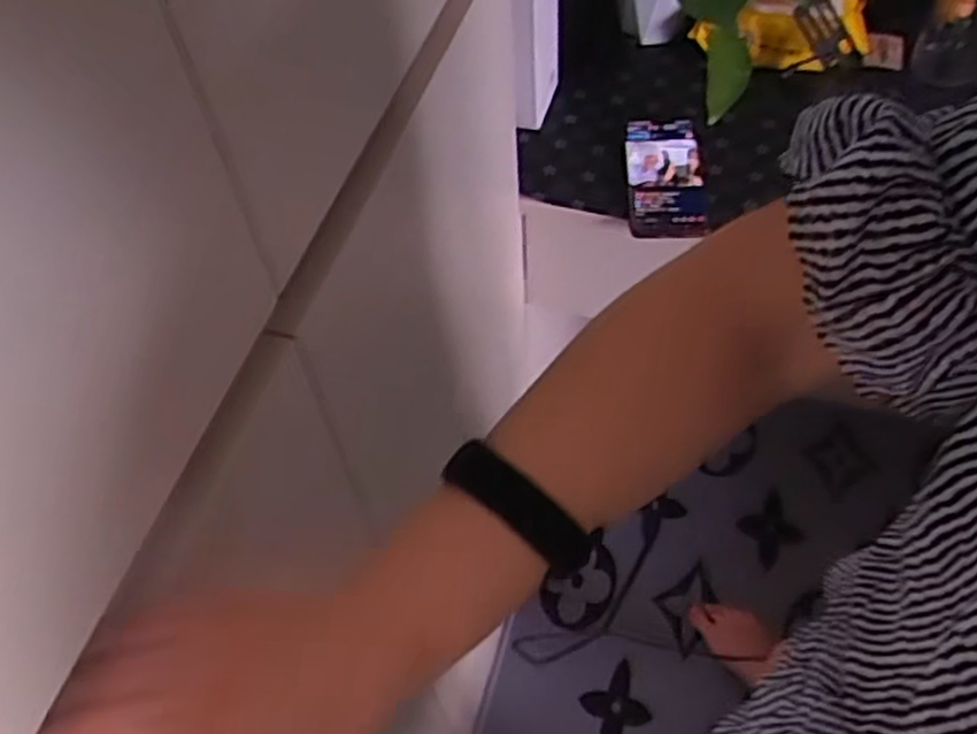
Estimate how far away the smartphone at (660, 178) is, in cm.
92.0
